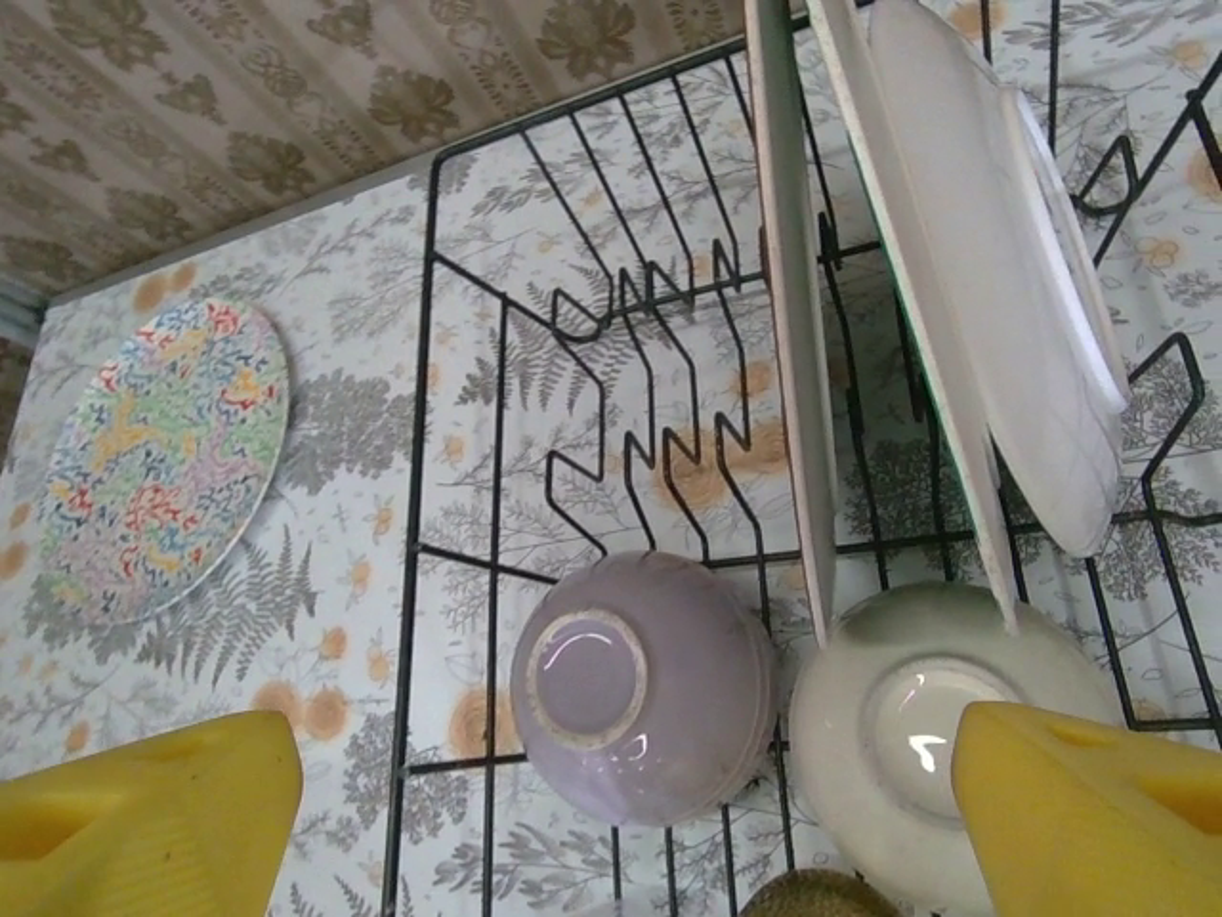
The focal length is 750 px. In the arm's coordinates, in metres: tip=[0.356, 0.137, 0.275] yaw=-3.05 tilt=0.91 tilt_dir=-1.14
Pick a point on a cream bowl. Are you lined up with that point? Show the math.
Cream bowl: pixel (936, 736)
Where the gripper would land if lowered vertically: (840, 757)
Gap right in the picture ~ 0.031 m
Gap up in the picture ~ 0.005 m
Picture right, in the arm's axes = (cos(yaw), sin(yaw)) = (cos(-3.05), sin(-3.05)) = (-0.996, -0.091)
Picture up, in the arm's axes = (-sin(yaw), cos(yaw)) = (0.091, -0.996)
Move = gap right * picture right + gap up * picture up = 0.031 * (-0.996, -0.091) + 0.005 * (0.091, -0.996) = (-0.030, -0.008) m
New position = tip + move = (0.356, 0.137) + (-0.030, -0.008) = (0.326, 0.129) m
Distance to move = sqrt((-0.030)**2 + (-0.008)**2) = 0.031 m
Lined up (within 0.02 m)? 0.031 >= 0.02, so no
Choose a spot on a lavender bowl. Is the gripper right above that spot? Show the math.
Lavender bowl: pixel (640, 688)
Where the gripper would land if lowered vertically: (840, 757)
Gap right in the picture ~ -0.065 m
Gap up in the picture ~ 0.025 m
Picture right, in the arm's axes = (cos(yaw), sin(yaw)) = (cos(-3.05), sin(-3.05)) = (-0.996, -0.091)
Picture up, in the arm's axes = (-sin(yaw), cos(yaw)) = (0.091, -0.996)
Move = gap right * picture right + gap up * picture up = -0.065 * (-0.996, -0.091) + 0.025 * (0.091, -0.996) = (0.067, -0.019) m
New position = tip + move = (0.356, 0.137) + (0.067, -0.019) = (0.423, 0.118) m
Distance to move = sqrt(0.067**2 + (-0.019)**2) = 0.070 m
Lined up (within 0.02 m)? 0.070 >= 0.02, so no
